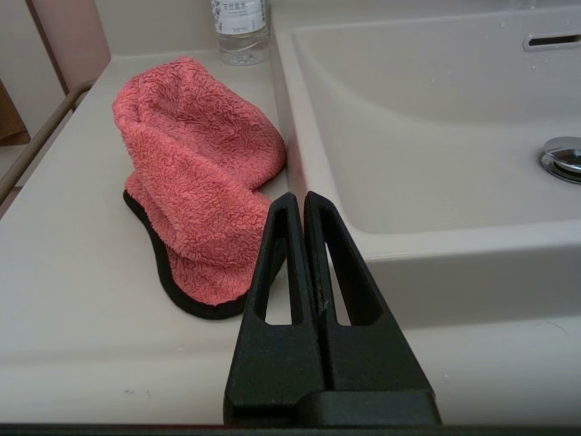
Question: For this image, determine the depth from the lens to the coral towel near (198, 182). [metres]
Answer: 0.191 m

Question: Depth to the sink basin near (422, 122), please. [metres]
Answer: 0.475 m

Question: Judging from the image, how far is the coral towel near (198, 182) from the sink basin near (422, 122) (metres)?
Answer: 0.360 m

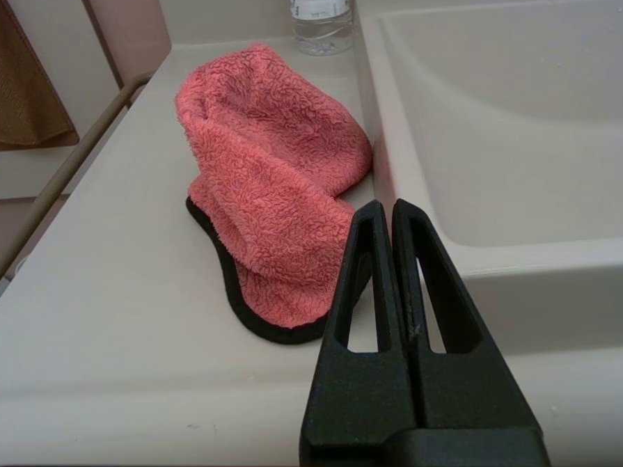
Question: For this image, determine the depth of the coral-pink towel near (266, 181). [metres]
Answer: 0.197 m

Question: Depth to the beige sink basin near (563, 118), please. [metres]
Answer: 0.442 m

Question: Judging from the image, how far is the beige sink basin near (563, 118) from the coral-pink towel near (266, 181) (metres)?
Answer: 0.381 m

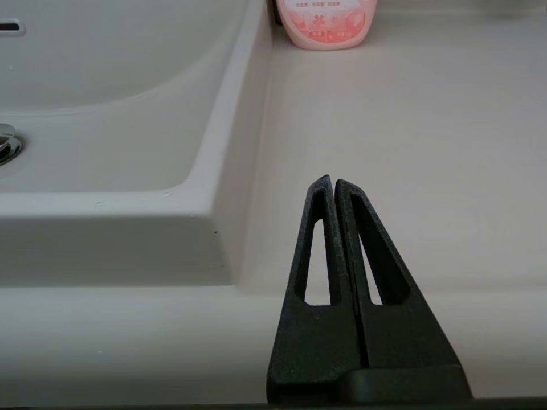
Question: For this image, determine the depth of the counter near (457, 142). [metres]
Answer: 0.276 m

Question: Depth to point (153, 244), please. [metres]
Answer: 0.183 m

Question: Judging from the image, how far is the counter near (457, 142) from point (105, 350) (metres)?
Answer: 0.270 m

